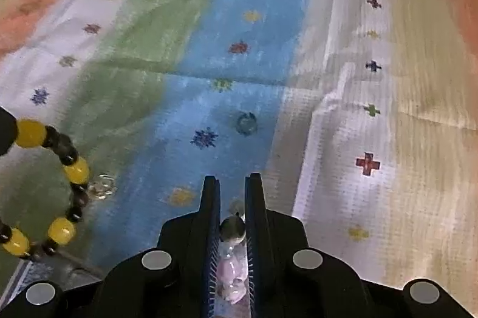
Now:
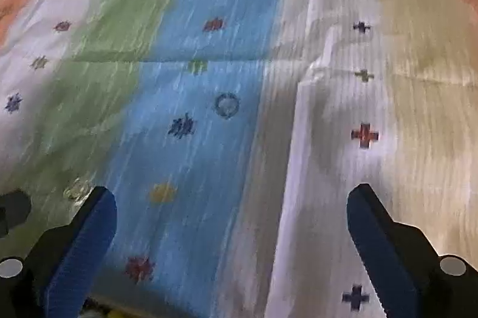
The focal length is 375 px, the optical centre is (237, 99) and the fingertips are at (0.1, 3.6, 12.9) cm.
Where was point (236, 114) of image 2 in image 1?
[254, 133]
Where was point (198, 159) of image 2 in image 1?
[217, 170]
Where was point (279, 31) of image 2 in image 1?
[299, 61]
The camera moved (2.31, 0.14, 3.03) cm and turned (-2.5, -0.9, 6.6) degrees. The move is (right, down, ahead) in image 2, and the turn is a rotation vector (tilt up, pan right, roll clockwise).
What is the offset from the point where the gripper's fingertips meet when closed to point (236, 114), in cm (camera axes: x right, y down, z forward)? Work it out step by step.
In image 1: (254, 133)
Lens distortion: small
Without the rotation = (254, 133) rotated by (2.5, 0.9, -6.6) degrees = (263, 114)
Parallax in x = 263 - 236 = 27 px
Pixels from centre = 263 - 237 = 26 px
Depth = (focal length * move right - pixels from centre * move ahead) / parallax = (375 * 2.31 - 26 * 3.03) / 27 = (866.25 - 78.78) / 27 = 787.47 / 27 = 29.2 cm
Right of the camera = (x - centre x) * depth / focal length = (236 - 237) * 29.2 / 375 = -0.1 cm
Down from the camera = (y - centre y) * depth / focal length = (114 - 99) * 29.2 / 375 = 1.2 cm
Offset = (right, down, depth) - fingertips = (-0.1, 1.2, 29.2) - (0.1, 3.6, 12.9) = (-0.2, -2.4, 16.3) cm
Is that point where the fingertips would close? no
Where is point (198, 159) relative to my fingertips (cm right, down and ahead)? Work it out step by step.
In image 1: (217, 170)
Lens distortion: small
Without the rotation = (217, 170) rotated by (2.5, 0.9, -6.6) degrees = (230, 155)
Parallax in x = 230 - 198 = 32 px
Pixels from centre = 230 - 237 = -7 px
Depth = (focal length * move right - pixels from centre * move ahead) / parallax = (375 * 2.31 - (-7) * 3.03) / 32 = (866.25 - (-21.21)) / 32 = 887.46 / 32 = 27.7 cm
Right of the camera = (x - centre x) * depth / focal length = (198 - 237) * 27.7 / 375 = -2.9 cm
Down from the camera = (y - centre y) * depth / focal length = (159 - 99) * 27.7 / 375 = 4.4 cm
Offset = (right, down, depth) - fingertips = (-2.9, 4.4, 27.7) - (0.1, 3.6, 12.9) = (-3.0, 0.8, 14.8) cm
Is that point where the fingertips would close? no
